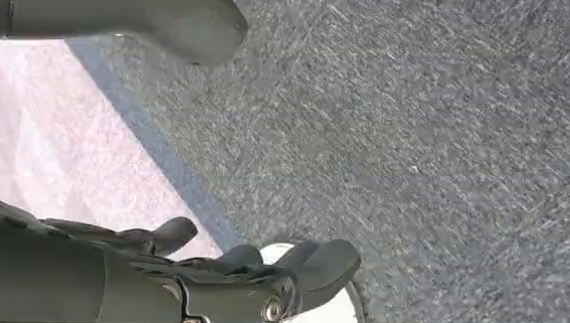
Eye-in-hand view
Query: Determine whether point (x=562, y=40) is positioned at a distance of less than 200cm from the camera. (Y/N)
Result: Y
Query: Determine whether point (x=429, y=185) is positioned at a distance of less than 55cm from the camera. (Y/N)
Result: N
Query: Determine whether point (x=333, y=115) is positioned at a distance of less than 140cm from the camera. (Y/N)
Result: Y
